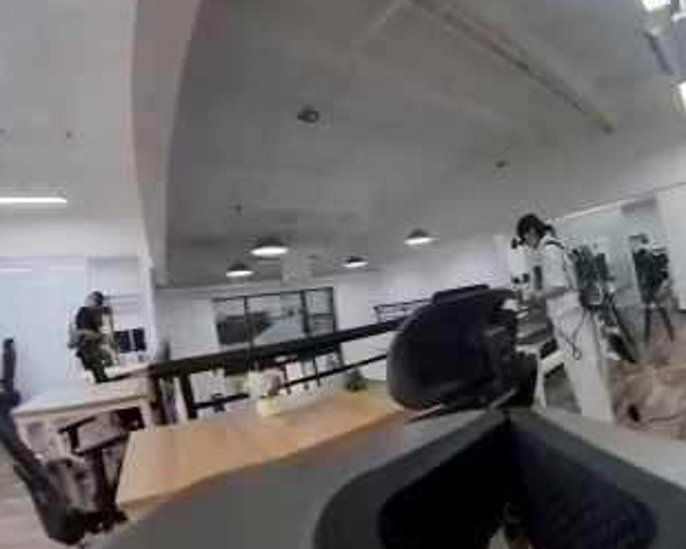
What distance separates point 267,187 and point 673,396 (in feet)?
19.274

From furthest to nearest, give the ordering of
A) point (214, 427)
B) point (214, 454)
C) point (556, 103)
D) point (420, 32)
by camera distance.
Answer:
point (556, 103) → point (420, 32) → point (214, 427) → point (214, 454)

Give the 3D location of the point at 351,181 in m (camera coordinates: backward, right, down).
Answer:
(-5.753, 0.099, -1.573)

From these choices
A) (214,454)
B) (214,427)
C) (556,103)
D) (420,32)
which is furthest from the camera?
(556,103)

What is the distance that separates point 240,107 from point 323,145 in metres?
1.282

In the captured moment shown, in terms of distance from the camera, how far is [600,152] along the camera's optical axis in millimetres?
3861

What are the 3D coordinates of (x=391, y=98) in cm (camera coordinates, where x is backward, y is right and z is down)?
(-350.5, 43.1, -195.5)

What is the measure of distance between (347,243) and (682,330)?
576.6 centimetres

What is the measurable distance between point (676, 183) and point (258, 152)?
5.941m

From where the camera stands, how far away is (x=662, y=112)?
3017 mm

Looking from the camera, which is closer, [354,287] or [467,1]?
[467,1]

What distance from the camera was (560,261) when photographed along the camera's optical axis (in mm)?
1715

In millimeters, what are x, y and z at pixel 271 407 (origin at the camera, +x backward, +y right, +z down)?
(-1456, -316, 547)

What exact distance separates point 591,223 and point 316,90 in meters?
4.312

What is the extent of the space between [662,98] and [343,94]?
14.109 feet

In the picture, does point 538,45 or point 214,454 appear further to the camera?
point 538,45

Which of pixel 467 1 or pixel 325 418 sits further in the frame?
pixel 467 1

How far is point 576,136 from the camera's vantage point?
4.126 meters

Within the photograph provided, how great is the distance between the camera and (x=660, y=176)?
317.9 centimetres

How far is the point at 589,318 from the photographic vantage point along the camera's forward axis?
164.8cm

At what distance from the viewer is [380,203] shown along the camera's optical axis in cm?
630.6

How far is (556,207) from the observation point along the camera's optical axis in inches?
174.18

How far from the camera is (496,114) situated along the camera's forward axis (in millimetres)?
3753
